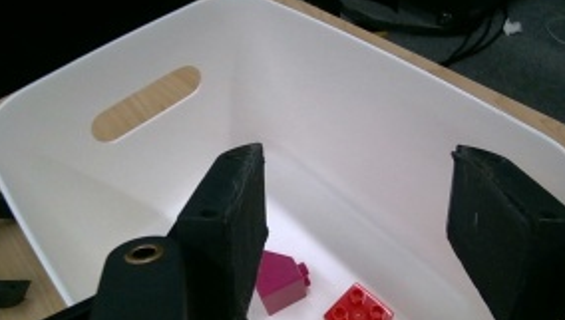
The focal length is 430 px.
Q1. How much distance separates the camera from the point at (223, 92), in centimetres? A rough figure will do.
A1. Maybe 34 cm.

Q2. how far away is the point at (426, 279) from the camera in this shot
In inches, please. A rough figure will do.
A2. Approximately 11 in.

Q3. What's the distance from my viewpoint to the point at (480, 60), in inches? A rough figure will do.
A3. Maybe 57 in.

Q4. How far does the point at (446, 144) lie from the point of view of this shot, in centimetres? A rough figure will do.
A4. The camera is 23 cm from the point at (446, 144).

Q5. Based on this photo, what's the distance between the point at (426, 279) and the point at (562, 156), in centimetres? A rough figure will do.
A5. I get 15 cm.

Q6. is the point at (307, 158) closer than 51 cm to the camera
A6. Yes

